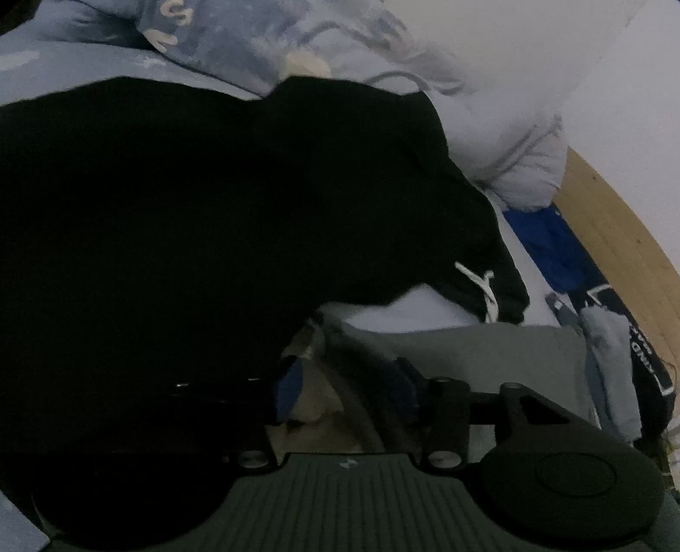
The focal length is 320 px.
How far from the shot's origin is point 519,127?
666 millimetres

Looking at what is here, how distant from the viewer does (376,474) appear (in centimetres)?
5.9

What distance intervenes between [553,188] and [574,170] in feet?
1.480

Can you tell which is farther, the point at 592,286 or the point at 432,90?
the point at 592,286

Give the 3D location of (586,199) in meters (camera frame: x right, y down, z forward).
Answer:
(1.008, -0.326, 1.027)

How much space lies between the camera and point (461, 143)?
58.4cm

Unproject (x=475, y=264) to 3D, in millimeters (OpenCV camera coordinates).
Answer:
(144, -13, 325)

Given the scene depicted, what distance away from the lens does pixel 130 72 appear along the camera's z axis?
28.9 centimetres

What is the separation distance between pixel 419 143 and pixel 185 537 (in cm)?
39.1

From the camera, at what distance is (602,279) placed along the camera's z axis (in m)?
0.814

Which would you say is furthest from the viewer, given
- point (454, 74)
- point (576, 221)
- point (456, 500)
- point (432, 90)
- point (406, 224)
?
point (576, 221)

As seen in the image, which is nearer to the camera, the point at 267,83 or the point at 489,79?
the point at 267,83

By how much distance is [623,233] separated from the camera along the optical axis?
0.875 meters

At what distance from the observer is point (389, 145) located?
0.323 m

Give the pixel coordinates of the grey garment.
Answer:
(469, 351)

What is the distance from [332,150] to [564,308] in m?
0.570

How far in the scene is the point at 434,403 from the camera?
0.272 feet

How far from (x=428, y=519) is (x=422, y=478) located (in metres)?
0.012
